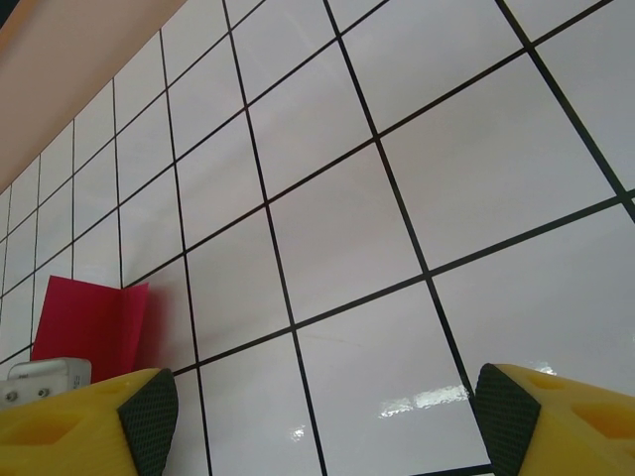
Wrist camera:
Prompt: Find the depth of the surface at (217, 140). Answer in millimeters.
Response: approximately 360 millimeters

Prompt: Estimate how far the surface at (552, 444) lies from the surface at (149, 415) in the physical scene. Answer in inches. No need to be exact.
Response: approximately 3 inches

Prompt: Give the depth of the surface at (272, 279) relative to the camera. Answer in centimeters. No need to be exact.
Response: approximately 29 centimeters

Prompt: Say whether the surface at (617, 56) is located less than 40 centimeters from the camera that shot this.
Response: yes

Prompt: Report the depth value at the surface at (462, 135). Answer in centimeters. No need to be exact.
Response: approximately 23 centimeters

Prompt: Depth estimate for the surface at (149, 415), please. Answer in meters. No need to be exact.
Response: approximately 0.08 meters

